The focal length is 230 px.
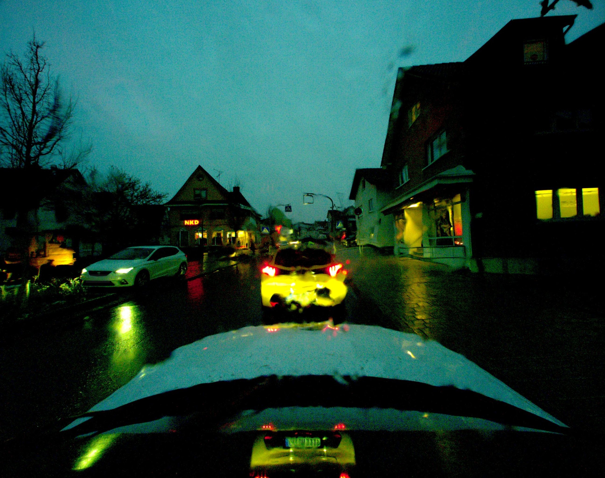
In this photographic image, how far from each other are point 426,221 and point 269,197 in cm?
2073

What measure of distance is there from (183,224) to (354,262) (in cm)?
2985

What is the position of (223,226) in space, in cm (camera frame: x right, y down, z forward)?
(-1267, -175, 3465)

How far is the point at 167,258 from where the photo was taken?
929 centimetres

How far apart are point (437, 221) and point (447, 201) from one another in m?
1.87

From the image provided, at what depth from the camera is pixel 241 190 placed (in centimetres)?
1952

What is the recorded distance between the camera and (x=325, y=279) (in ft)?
14.5

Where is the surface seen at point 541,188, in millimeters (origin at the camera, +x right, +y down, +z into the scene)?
(8631, -1774, 8326)

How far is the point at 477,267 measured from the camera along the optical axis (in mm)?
8287

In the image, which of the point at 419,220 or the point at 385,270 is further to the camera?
the point at 419,220

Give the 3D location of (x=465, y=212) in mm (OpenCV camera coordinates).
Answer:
(5965, -946, 8535)

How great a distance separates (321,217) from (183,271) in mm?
14166

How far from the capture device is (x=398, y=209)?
13.7 meters

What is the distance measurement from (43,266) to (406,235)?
17.3 meters

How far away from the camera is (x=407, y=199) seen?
12.1 metres

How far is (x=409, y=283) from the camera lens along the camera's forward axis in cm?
686

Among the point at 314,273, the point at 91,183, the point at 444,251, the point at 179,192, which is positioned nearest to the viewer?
the point at 314,273

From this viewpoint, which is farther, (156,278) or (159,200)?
(159,200)

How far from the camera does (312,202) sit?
877 inches

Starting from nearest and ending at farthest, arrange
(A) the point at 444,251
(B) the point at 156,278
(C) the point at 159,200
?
(B) the point at 156,278 < (A) the point at 444,251 < (C) the point at 159,200

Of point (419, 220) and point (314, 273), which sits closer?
point (314, 273)

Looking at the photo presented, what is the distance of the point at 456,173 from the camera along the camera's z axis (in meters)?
8.17

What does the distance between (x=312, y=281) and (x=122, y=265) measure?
6969mm
